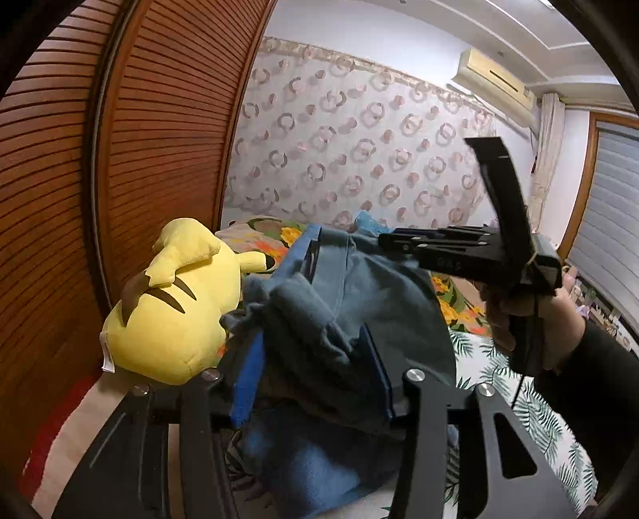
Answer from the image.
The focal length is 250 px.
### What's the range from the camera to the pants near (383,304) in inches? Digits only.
7.7

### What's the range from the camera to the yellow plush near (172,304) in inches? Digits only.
13.4

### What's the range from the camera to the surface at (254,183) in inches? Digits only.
74.5

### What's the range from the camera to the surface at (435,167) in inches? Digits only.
67.3

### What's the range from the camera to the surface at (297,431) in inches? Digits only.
4.5

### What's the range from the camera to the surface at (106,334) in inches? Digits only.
11.2

